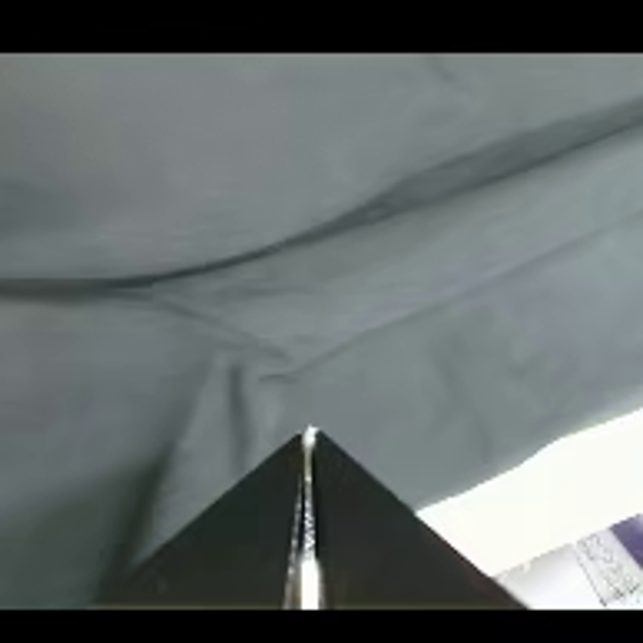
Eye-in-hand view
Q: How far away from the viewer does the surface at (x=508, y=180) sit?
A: The depth is 10.8 inches.
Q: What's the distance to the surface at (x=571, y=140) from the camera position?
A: Somewhere near 11.1 inches.
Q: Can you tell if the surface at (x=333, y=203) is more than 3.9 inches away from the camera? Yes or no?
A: yes
